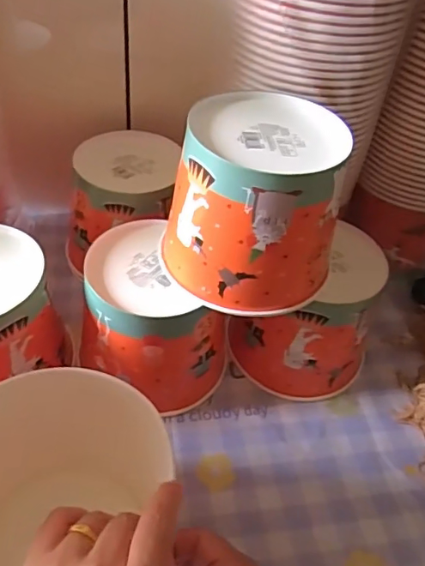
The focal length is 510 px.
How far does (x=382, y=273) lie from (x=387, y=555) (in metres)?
0.250

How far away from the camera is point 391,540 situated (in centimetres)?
45.1

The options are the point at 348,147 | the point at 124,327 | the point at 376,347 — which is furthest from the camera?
the point at 376,347

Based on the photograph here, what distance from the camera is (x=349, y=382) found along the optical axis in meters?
0.563

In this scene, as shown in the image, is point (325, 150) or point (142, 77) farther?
point (142, 77)

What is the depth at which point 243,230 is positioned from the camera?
1.275 ft

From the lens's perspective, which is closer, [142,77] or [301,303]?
[301,303]

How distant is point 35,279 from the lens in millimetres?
449

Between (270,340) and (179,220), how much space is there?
0.542ft

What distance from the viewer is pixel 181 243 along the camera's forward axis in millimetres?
435

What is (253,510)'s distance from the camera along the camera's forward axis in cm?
45.6

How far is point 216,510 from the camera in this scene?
0.452 metres

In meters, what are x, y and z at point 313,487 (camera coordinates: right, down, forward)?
(0.095, 0.192, 0.481)

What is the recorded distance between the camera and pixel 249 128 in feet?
1.363

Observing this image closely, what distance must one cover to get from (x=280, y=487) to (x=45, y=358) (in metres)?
0.252

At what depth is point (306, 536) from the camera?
44.9 cm

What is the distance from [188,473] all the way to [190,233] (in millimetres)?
224

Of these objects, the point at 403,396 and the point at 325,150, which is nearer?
the point at 325,150

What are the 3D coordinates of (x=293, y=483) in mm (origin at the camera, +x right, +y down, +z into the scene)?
(76, 187, 480)

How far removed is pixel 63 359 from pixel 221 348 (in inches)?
6.39

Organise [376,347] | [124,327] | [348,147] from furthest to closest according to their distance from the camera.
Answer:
[376,347] → [124,327] → [348,147]

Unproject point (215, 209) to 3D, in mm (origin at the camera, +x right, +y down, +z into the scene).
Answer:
(2, -56, 388)

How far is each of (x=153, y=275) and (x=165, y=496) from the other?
23.5 cm
